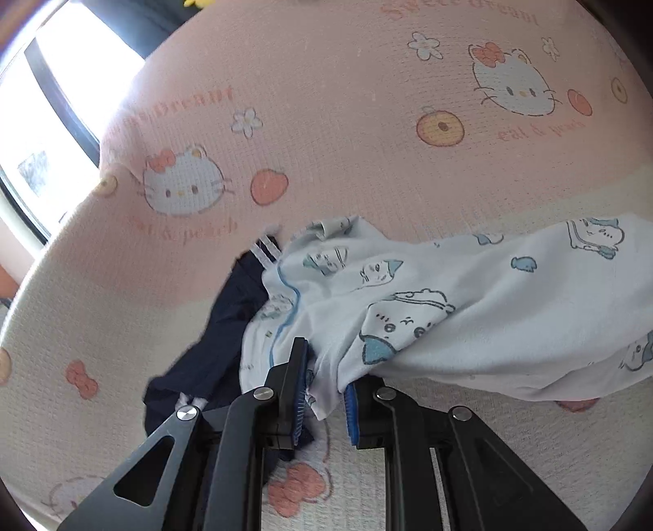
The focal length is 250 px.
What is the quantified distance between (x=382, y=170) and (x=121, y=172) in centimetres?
41.1

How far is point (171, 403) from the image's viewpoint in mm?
178

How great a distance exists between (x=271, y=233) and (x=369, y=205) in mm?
123

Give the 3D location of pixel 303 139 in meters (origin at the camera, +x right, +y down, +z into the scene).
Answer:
(-0.030, -0.207, 0.331)

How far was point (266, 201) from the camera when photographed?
1.178 feet

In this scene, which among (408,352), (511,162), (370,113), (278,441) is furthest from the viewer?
(370,113)

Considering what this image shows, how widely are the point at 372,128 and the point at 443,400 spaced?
12.70 inches

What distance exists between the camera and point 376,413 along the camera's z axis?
0.237ft

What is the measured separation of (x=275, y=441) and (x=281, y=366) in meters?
0.034

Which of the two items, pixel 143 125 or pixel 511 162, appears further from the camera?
pixel 143 125

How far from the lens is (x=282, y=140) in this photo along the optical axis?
1.108 feet

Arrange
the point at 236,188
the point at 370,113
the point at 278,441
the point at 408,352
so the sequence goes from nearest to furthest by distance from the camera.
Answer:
1. the point at 278,441
2. the point at 408,352
3. the point at 370,113
4. the point at 236,188

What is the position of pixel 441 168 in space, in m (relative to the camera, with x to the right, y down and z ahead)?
(0.135, -0.128, 0.246)

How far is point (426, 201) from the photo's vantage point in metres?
0.231

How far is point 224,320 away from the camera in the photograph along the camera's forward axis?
21.6cm

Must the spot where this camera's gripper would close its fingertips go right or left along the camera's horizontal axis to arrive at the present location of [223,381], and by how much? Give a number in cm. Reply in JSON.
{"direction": "left", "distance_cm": 7.3}

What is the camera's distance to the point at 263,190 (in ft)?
1.190

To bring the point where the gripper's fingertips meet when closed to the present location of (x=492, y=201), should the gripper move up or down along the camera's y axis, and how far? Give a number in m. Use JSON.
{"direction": "up", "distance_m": 0.111}

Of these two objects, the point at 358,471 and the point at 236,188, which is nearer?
the point at 358,471

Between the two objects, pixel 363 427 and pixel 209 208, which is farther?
pixel 209 208

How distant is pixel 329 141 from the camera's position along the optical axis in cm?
32.0

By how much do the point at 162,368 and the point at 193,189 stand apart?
11.35 inches

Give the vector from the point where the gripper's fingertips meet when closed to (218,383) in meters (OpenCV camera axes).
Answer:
(-0.076, 0.041, 0.033)

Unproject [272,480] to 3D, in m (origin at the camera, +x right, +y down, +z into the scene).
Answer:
(-0.035, 0.138, 0.133)

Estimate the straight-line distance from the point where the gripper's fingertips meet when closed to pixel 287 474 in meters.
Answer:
0.099

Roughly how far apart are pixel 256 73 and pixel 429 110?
26.9cm

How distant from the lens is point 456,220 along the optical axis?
0.201m
